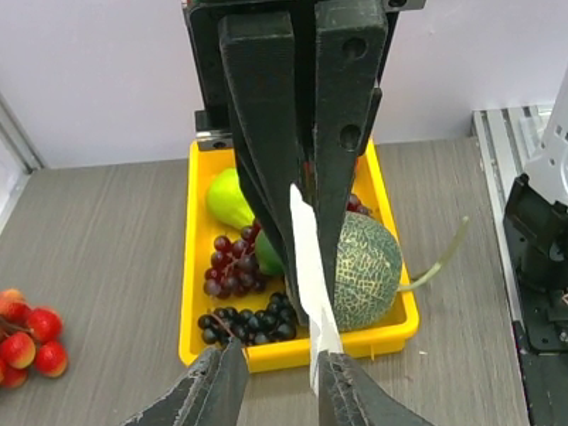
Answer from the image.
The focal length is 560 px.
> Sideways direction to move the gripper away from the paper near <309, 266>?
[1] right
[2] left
2
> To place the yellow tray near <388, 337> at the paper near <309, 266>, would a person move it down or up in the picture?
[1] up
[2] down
1
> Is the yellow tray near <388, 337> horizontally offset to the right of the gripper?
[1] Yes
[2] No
1
